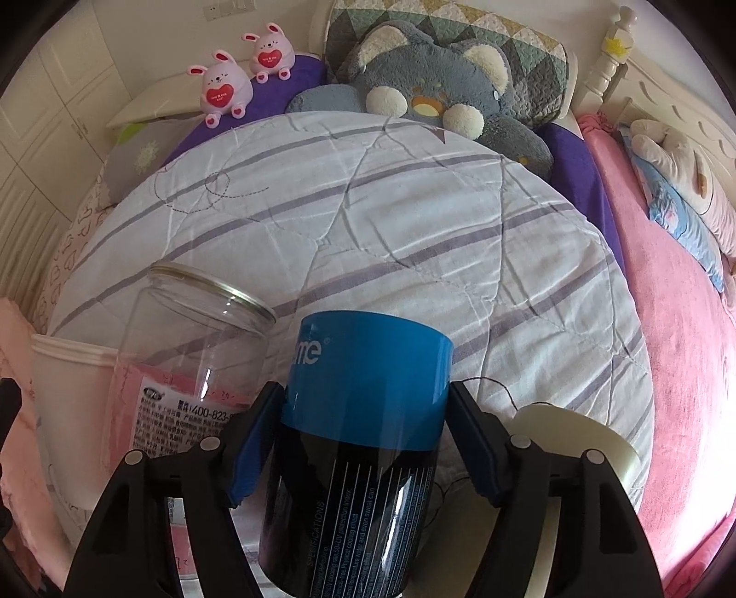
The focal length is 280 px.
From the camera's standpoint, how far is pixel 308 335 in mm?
96

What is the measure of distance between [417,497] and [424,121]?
2.206 feet

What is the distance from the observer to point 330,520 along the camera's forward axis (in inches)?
2.74

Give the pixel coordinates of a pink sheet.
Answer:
[681,368]

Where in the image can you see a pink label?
(125, 406)

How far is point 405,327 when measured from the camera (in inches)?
3.59

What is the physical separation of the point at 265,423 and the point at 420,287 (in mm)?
108

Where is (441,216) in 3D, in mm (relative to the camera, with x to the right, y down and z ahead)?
(52, -65, 173)

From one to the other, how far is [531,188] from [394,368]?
205 mm

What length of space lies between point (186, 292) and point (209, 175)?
0.15 m

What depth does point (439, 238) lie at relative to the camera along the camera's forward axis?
16.7 cm

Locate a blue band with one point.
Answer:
(364,441)

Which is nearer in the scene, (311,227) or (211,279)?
(211,279)

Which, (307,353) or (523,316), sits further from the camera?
(523,316)

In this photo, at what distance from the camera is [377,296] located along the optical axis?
0.505 feet

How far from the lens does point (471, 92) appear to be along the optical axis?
0.45 meters

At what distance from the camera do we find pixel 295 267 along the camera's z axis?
6.24 inches

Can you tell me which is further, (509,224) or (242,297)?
(509,224)

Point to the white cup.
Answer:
(68, 391)

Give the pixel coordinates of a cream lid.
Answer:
[584,441]

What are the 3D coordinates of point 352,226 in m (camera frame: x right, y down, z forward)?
(-0.006, -0.055, 0.168)

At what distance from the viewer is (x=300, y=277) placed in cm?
15.7
